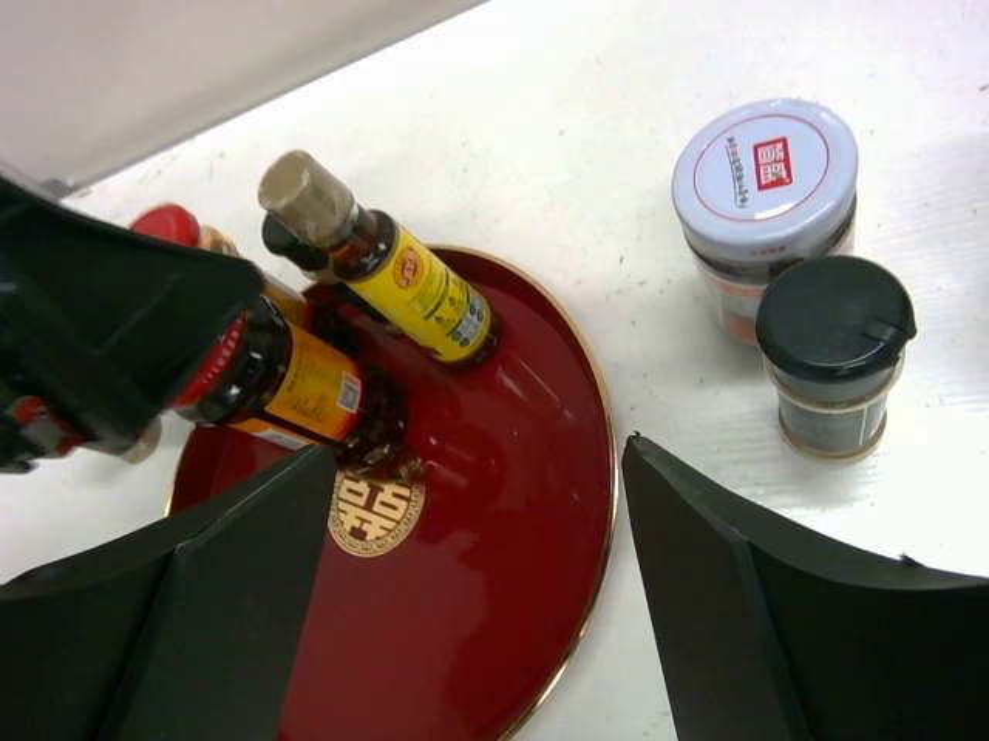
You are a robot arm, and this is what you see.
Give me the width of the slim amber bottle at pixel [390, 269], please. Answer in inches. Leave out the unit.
1.4

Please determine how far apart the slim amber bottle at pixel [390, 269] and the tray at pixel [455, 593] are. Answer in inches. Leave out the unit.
6.4

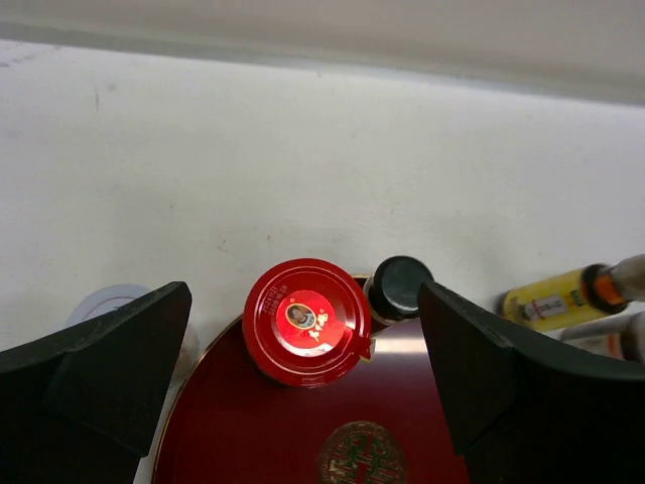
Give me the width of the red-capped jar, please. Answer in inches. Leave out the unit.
2.6

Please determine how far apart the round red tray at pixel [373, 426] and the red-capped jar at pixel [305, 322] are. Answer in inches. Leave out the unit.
6.5

